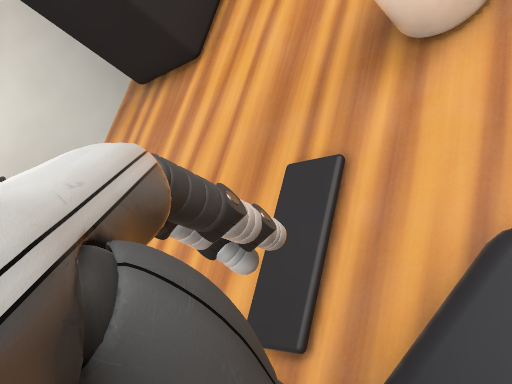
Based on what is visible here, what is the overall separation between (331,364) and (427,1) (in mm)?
218

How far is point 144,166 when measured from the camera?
0.406 ft

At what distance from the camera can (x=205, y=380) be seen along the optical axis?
0.279 ft

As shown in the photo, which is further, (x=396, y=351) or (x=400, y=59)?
(x=400, y=59)

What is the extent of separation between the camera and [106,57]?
1.982ft

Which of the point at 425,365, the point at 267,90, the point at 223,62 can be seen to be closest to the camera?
the point at 425,365

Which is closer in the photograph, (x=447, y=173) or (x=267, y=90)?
(x=447, y=173)

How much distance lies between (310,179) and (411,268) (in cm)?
9.8

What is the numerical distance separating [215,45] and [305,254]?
0.33 metres

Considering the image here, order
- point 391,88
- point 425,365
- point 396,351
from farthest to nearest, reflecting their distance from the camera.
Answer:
1. point 391,88
2. point 396,351
3. point 425,365

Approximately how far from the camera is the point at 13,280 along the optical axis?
0.07 m

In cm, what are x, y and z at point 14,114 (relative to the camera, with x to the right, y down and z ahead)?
(-45.0, -14.4, 90.3)

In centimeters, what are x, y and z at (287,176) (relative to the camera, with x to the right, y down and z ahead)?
(2.2, -1.1, 34.3)

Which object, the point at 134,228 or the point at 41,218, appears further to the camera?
the point at 134,228

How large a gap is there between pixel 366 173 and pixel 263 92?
0.16 meters

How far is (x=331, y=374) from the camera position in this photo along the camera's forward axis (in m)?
0.26

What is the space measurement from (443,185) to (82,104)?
34.91 inches

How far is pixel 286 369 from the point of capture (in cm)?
27.8

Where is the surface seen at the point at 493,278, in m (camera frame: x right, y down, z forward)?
(0.091, 0.033, 0.187)

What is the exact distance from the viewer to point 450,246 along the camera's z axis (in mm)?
243

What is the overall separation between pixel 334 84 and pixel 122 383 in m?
0.32

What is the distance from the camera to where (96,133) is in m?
1.01

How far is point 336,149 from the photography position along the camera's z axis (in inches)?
13.11
